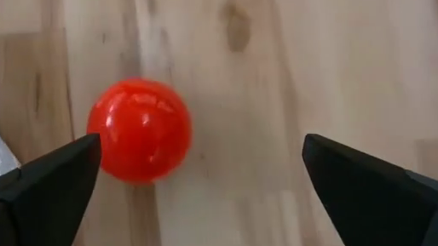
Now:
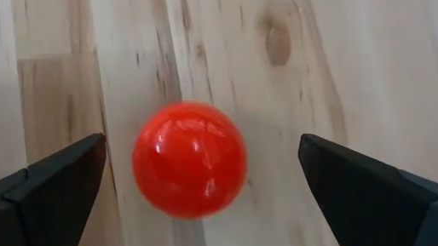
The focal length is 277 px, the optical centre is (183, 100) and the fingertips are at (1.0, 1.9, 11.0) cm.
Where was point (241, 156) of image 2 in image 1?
[186, 130]
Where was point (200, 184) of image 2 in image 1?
[147, 153]
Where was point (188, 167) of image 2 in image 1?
[138, 137]
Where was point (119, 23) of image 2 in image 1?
[88, 4]
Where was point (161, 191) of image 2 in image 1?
[112, 158]
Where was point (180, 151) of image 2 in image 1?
[131, 123]
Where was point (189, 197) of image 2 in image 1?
[136, 165]
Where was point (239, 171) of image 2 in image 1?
[183, 143]
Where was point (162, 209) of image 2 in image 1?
[111, 173]
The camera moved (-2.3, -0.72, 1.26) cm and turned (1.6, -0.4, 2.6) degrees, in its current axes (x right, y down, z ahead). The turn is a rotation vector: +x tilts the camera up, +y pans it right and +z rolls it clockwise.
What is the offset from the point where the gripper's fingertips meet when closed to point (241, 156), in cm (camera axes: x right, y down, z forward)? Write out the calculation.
In image 1: (186, 130)
Lens distortion: small
Without the rotation = (186, 130) rotated by (-1.6, 0.4, -2.6) degrees = (189, 138)
Parallax in x = 189 - 241 = -52 px
Pixels from centre = 189 - 183 = 6 px
Depth = (focal length * move right - pixels from centre * move ahead) / parallax = (277 * (-2.3) - 6 * 1.26) / (-52) = (-637.1 - 7.56) / (-52) = -644.66 / (-52) = 12.4 cm
Right of the camera = (x - centre x) * depth / focal length = (241 - 183) * 12.4 / 277 = 2.6 cm
Down from the camera = (y - centre y) * depth / focal length = (156 - 100) * 12.4 / 277 = 2.5 cm
Offset = (right, down, depth) - fingertips = (2.6, 2.5, 12.4) - (1.0, 1.9, 11.0) = (1.6, 0.6, 1.4) cm
Between the fingers? maybe
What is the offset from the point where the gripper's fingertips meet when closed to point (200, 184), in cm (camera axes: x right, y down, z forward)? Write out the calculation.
In image 1: (147, 153)
Lens distortion: small
Without the rotation = (147, 153) rotated by (-1.6, 0.4, -2.6) degrees = (151, 163)
Parallax in x = 151 - 200 = -49 px
Pixels from centre = 151 - 183 = -32 px
Depth = (focal length * move right - pixels from centre * move ahead) / parallax = (277 * (-2.3) - (-32) * 1.26) / (-49) = (-637.1 - (-40.32)) / (-49) = -596.78 / (-49) = 12.2 cm
Right of the camera = (x - centre x) * depth / focal length = (200 - 183) * 12.2 / 277 = 0.7 cm
Down from the camera = (y - centre y) * depth / focal length = (184 - 100) * 12.2 / 277 = 3.7 cm
Offset = (right, down, depth) - fingertips = (0.7, 3.7, 12.2) - (1.0, 1.9, 11.0) = (-0.3, 1.8, 1.2) cm
Between the fingers? no
